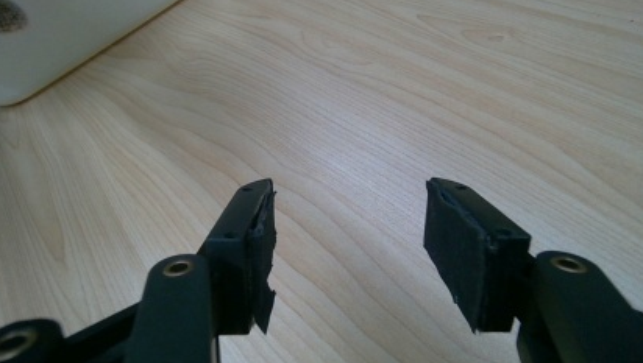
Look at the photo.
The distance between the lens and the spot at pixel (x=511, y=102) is 199 mm.
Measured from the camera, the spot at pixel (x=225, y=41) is 299 mm away.
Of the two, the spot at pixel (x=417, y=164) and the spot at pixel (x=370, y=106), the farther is the spot at pixel (x=370, y=106).
